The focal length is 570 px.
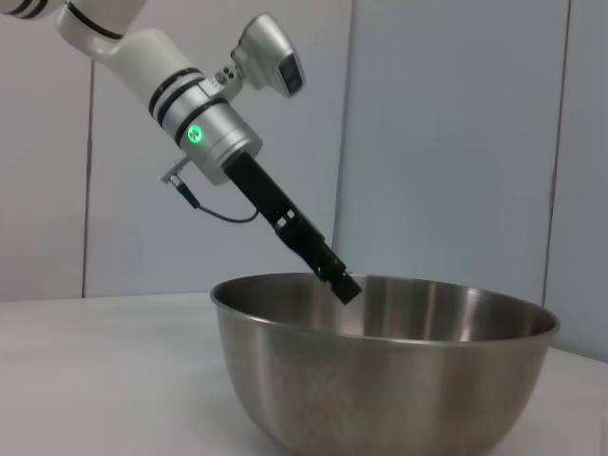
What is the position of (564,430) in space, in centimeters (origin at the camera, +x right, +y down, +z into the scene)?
(18.4, 14.6, 42.0)

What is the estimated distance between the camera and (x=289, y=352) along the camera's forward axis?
0.292m

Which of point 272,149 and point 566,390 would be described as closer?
point 566,390

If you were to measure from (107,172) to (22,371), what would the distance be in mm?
372

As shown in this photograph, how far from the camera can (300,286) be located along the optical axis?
473 mm

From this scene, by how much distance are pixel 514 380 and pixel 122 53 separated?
1.222 ft

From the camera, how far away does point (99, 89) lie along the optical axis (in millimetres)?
761

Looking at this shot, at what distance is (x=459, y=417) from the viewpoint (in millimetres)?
288

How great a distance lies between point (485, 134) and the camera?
0.751 m

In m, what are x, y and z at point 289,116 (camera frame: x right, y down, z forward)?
(-0.034, -0.179, 0.910)

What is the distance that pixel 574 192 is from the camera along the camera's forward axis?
0.659 metres

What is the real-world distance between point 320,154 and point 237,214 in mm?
175

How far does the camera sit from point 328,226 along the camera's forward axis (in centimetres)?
98.4

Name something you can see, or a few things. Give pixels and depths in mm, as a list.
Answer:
- bowl (380, 366): 276 mm

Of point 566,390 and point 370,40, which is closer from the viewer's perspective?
point 566,390

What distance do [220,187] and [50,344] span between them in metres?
0.384

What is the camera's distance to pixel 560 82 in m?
0.669

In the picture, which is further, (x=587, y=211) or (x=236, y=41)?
(x=236, y=41)
